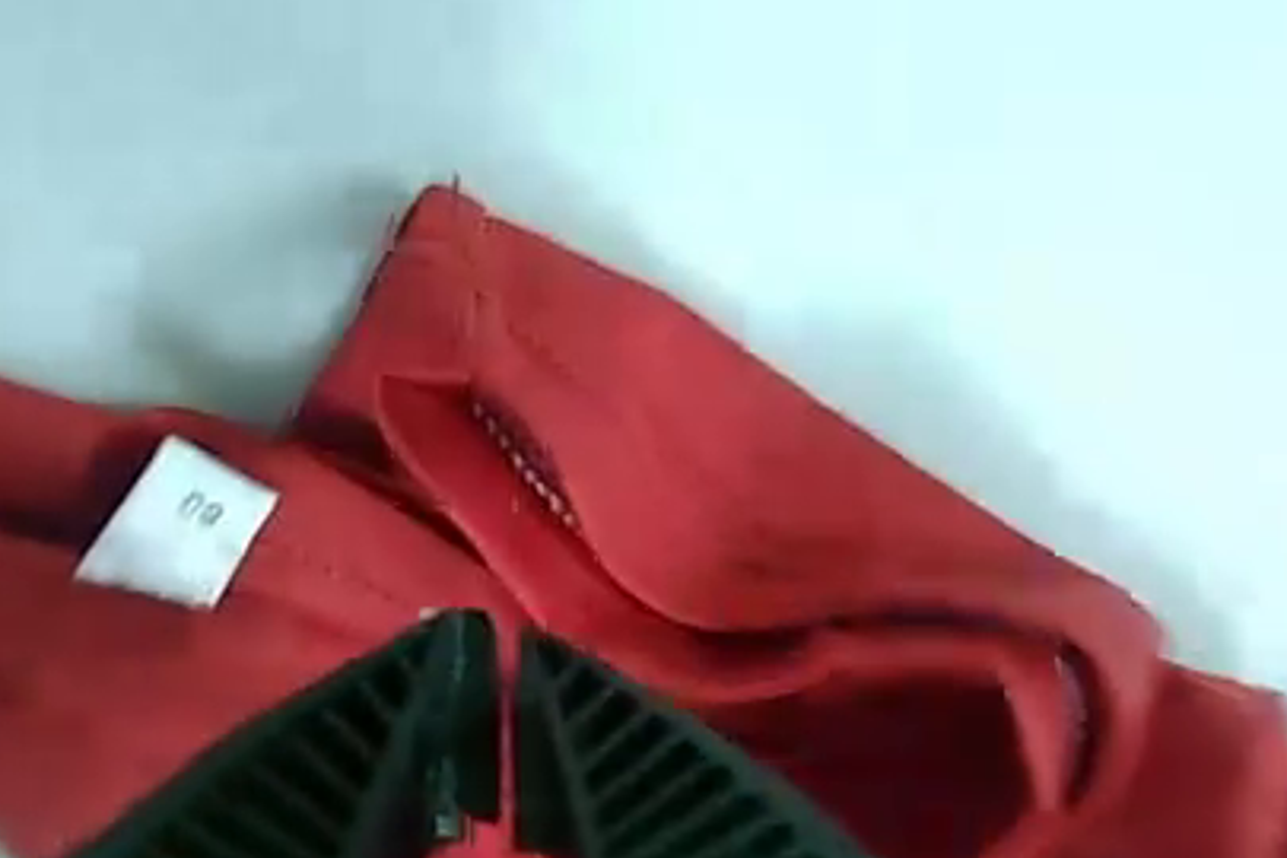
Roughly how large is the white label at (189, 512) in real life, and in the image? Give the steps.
Real span ≈ 1.7 cm
Edge pixels: (144, 591), (219, 462)
Span in pixels = √((219 - 144)² + (591 - 462)²) = 149 px
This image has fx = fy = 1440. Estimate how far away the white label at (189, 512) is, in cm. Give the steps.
Depth = focal length × real span / span in pixels = 1440 × 1.7 / 149 = 16.4 cm
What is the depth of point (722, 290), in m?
0.183
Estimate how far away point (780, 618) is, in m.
0.174
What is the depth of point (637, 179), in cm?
18.0
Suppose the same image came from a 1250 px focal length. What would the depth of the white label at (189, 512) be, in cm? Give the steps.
Depth = focal length × real span / span in pixels = 1250 × 1.7 / 149 = 14.3 cm
